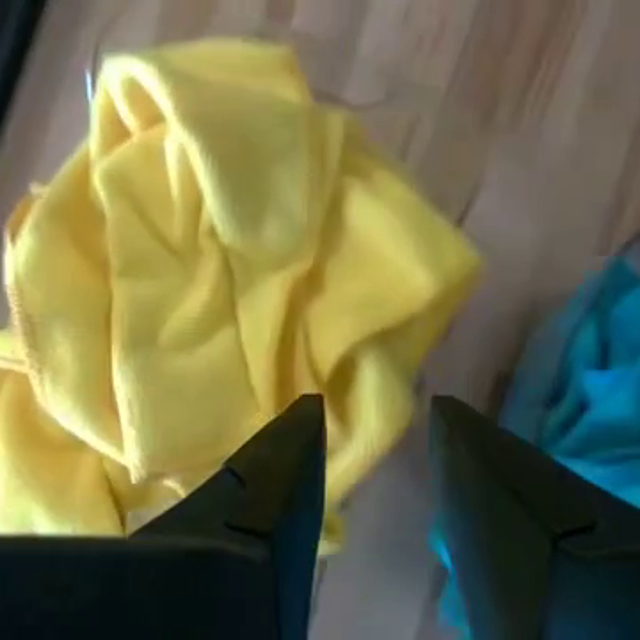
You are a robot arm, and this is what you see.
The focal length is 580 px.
- Need the left-right offset of the yellow towel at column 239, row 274 wrt the fingertips.
A) 5 cm to the right
B) 5 cm to the left
- B
- How much farther forward along the gripper's axis is the yellow towel than the fingertips?
A) 7 cm
B) 12 cm
C) 5 cm
- B
